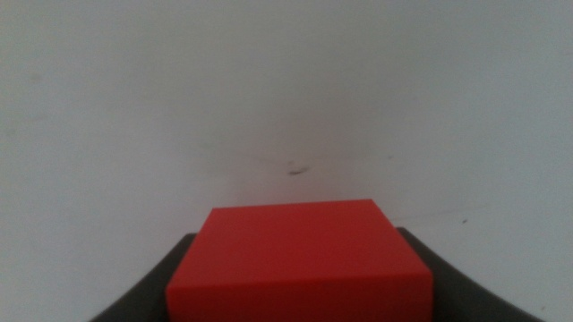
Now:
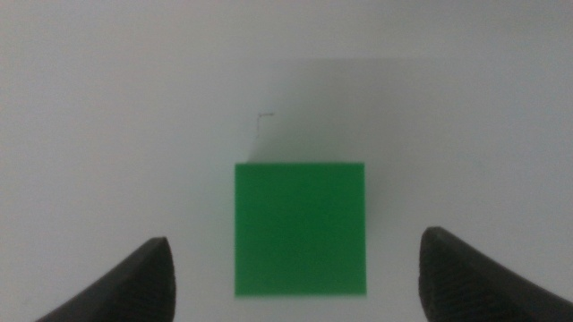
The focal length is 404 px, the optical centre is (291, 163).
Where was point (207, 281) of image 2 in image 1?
out of view
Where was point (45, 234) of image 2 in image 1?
out of view
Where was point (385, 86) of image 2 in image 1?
out of view
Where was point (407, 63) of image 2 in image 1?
out of view
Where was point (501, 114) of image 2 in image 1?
out of view
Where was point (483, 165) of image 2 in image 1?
out of view
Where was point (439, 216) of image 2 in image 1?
out of view
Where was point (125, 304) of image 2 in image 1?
on the gripper
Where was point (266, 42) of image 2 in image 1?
out of view
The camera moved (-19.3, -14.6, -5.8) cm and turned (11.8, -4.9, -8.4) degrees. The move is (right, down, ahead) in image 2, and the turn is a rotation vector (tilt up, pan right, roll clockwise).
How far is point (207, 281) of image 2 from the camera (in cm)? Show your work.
Same point in image 1: out of view, so can't triangulate
Estimated depth: about 19.6 cm
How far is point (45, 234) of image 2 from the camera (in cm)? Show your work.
Same point in image 1: out of view, so can't triangulate
Estimated depth: about 19.3 cm
